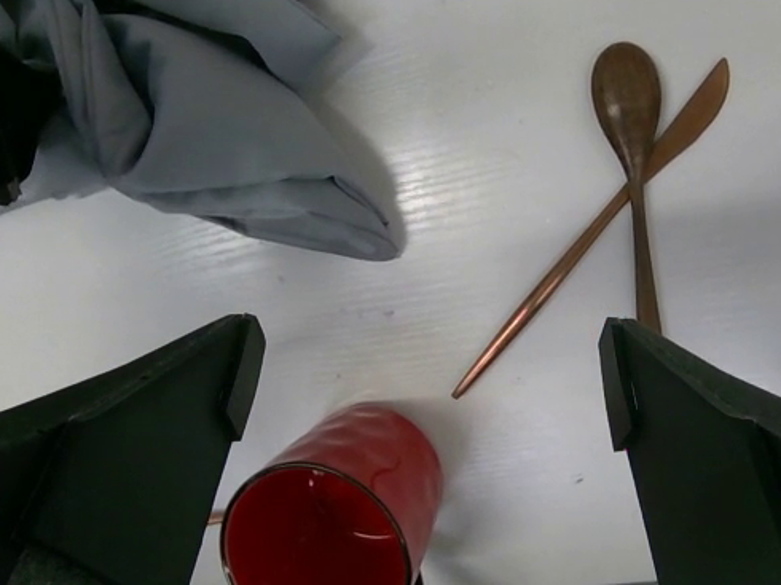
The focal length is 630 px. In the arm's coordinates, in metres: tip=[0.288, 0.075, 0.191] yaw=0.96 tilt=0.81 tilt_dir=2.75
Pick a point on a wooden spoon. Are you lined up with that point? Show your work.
Wooden spoon: at (624, 80)
Going straight down, the gripper lands at: (520, 259)
Error right in the image ≈ 0.049 m
Error up in the image ≈ 0.087 m
Image right, in the arm's axes = (cos(yaw), sin(yaw)) = (cos(0.96), sin(0.96)) = (0.574, 0.819)
Image up, in the arm's axes = (-sin(yaw), cos(yaw)) = (-0.819, 0.574)
Move = error right × image right + error up × image up = 0.049 × (0.574, 0.819) + 0.087 × (-0.819, 0.574) = (-0.043, 0.090) m
New position = tip + move = (0.288, 0.075) + (-0.043, 0.090) = (0.245, 0.165) m
Length of the move = √((-0.043)² + 0.090²) = 0.100 m
Lined up (within 0.02 m)? 0.100 ≥ 0.02, so no
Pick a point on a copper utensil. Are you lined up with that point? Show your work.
Copper utensil: at (705, 104)
Going straight down, the gripper lands at: (520, 259)
Error right in the image ≈ 0.087 m
Error up in the image ≈ 0.077 m
Image right, in the arm's axes = (cos(yaw), sin(yaw)) = (cos(0.96), sin(0.96)) = (0.574, 0.819)
Image up, in the arm's axes = (-sin(yaw), cos(yaw)) = (-0.819, 0.574)
Move = error right × image right + error up × image up = 0.087 × (0.574, 0.819) + 0.077 × (-0.819, 0.574) = (-0.013, 0.115) m
New position = tip + move = (0.288, 0.075) + (-0.013, 0.115) = (0.275, 0.190) m
Length of the move = √((-0.013)² + 0.115²) = 0.116 m
Lined up (within 0.02 m)? 0.116 ≥ 0.02, so no
